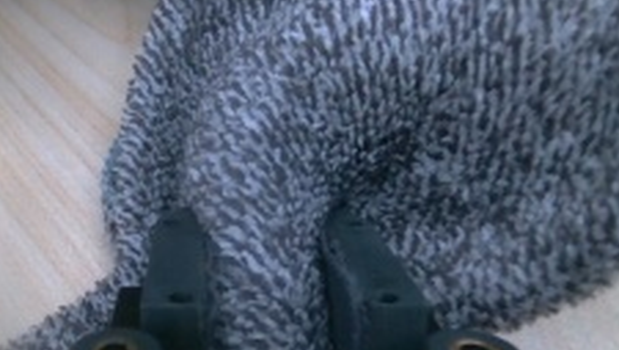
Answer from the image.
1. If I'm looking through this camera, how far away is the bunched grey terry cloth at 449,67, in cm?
roughly 10.0 cm
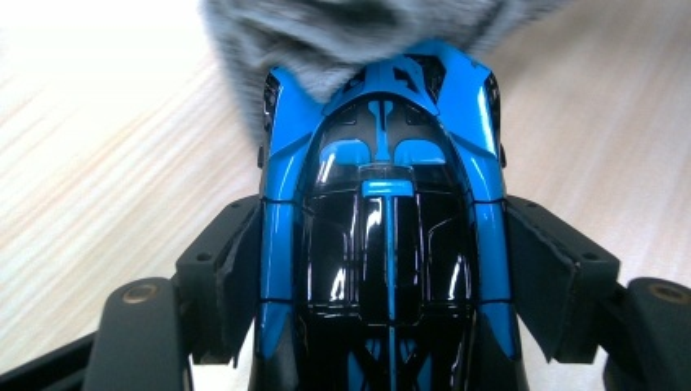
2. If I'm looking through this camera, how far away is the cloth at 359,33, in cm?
roughly 10.0 cm
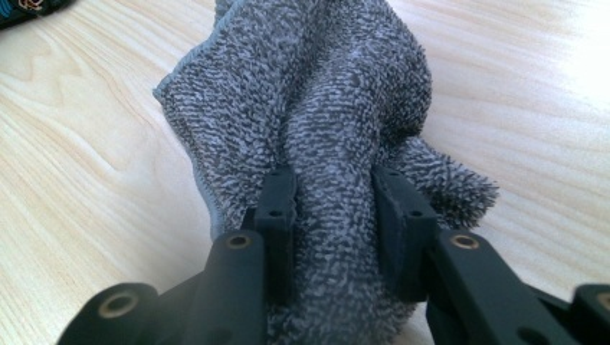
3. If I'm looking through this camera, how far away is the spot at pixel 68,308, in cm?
roughly 13.3 cm
